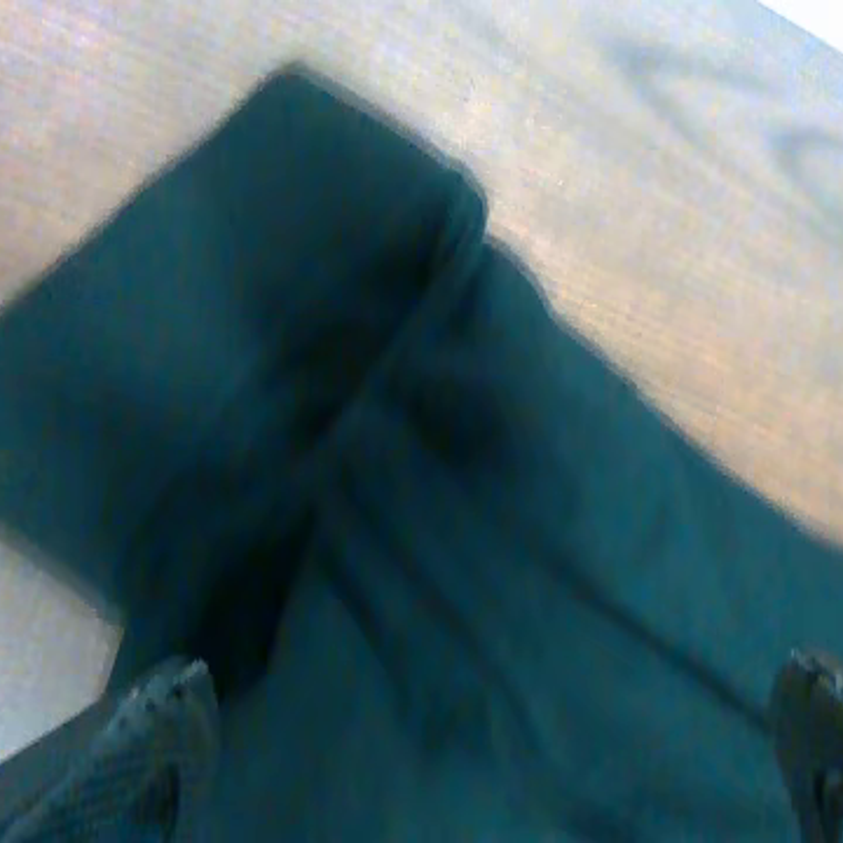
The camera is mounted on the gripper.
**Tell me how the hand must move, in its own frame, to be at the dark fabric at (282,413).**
Left 64 mm, then down 26 mm, then forward 137 mm

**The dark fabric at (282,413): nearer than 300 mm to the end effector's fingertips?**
Yes

